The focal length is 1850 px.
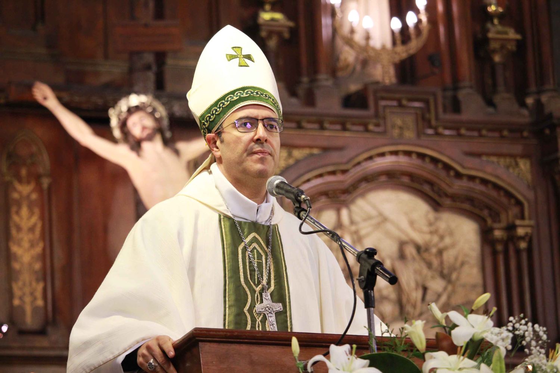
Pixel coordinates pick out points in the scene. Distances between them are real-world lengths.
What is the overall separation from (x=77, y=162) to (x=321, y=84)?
219cm

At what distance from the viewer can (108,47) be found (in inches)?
508

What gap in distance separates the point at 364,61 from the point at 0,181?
3723 millimetres

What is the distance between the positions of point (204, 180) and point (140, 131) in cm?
485

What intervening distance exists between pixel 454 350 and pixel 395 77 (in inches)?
411

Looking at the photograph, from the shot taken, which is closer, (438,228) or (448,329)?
(448,329)

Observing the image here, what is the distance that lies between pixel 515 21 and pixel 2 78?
497cm

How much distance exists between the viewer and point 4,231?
1166 cm

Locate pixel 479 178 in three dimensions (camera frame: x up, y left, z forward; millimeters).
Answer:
(57, -1493, 13867)

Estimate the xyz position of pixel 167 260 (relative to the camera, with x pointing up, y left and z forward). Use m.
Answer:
(-0.26, 0.39, 6.46)

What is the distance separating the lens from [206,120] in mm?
7281

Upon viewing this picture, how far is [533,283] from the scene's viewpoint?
13.8m

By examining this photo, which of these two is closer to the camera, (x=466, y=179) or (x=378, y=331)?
(x=378, y=331)

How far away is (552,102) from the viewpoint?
1416 centimetres

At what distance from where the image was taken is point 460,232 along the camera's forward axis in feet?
45.2

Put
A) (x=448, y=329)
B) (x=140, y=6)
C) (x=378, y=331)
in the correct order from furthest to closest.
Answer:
(x=140, y=6) > (x=378, y=331) > (x=448, y=329)

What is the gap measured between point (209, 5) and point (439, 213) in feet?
7.53

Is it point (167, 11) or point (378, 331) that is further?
point (167, 11)

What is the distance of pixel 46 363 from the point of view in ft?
37.2

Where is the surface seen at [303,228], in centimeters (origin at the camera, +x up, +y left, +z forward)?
(-18, -10, 816)

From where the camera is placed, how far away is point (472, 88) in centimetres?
1432

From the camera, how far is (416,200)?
539 inches

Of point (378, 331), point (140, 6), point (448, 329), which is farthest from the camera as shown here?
point (140, 6)
